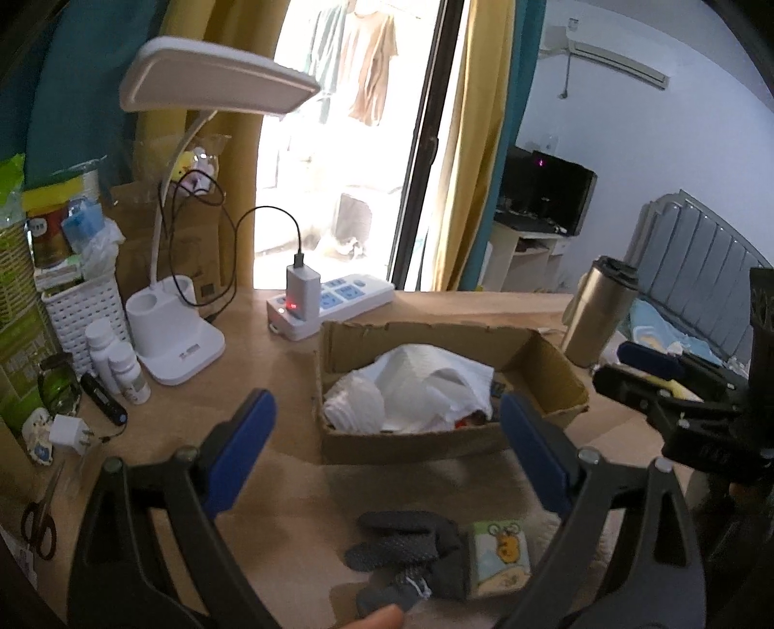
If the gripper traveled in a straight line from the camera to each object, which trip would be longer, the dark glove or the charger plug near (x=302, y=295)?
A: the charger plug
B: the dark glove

A

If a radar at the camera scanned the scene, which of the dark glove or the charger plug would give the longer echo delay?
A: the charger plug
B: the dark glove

A

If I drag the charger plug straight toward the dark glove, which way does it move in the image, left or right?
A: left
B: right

B

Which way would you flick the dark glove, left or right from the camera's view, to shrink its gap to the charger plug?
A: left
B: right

A

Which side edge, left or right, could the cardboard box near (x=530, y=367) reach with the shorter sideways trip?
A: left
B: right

B

